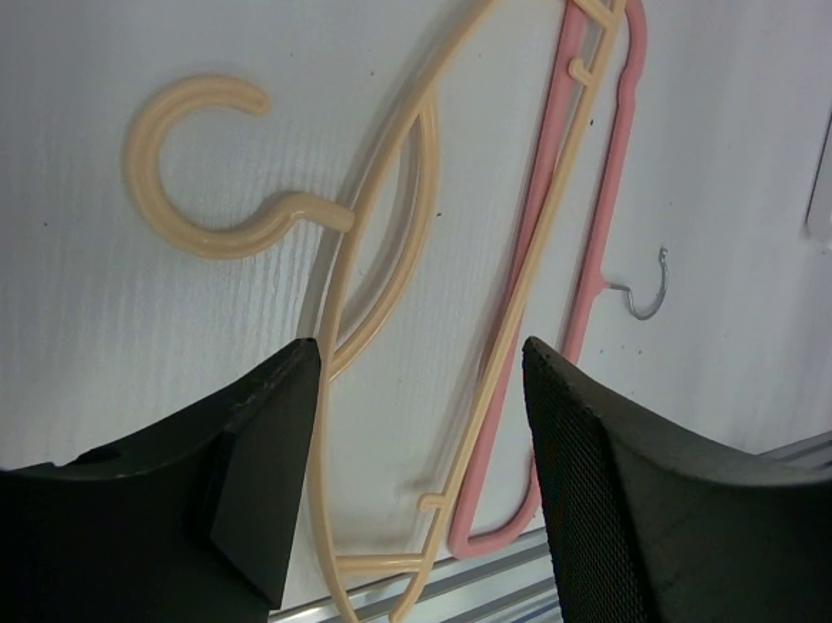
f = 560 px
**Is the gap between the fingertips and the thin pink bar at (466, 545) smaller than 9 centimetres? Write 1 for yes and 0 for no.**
0

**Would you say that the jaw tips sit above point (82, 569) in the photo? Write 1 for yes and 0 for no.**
1

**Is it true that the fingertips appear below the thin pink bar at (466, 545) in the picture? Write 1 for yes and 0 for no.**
0

